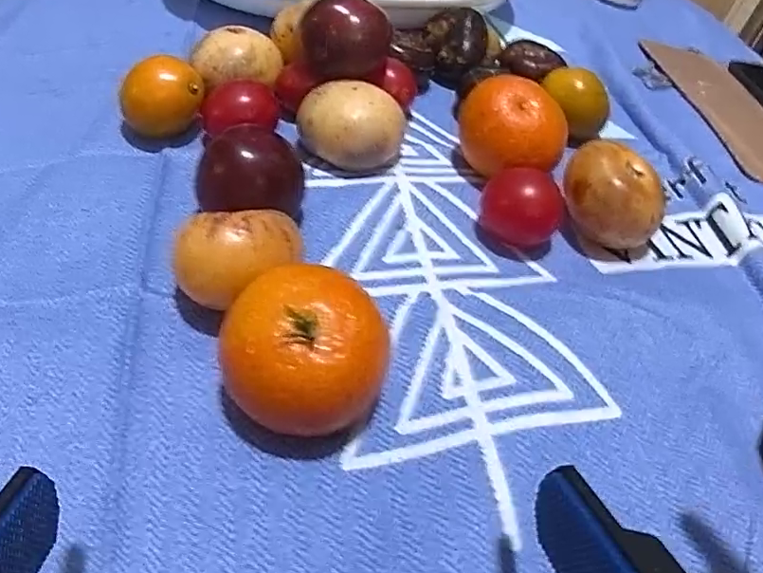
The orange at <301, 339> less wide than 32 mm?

No.

